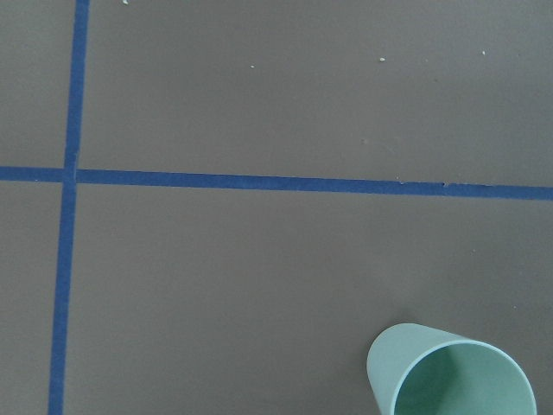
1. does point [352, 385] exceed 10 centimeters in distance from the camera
Yep
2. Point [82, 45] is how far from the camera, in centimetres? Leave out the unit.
28.1
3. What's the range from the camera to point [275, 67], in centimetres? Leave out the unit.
28.7
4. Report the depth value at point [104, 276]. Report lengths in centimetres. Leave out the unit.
27.5
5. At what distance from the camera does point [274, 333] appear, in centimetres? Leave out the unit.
27.8
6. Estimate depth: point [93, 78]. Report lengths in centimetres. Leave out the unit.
28.1
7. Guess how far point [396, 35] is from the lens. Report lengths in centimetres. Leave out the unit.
29.2
